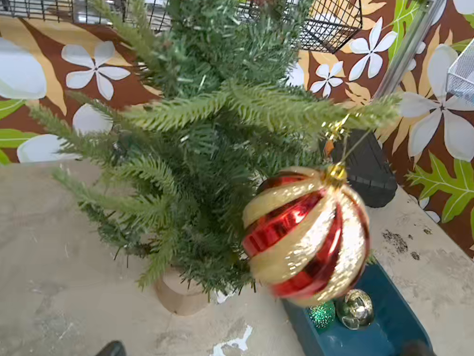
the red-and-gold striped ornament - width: 6.8 cm.
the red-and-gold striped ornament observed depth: 15.6 cm.
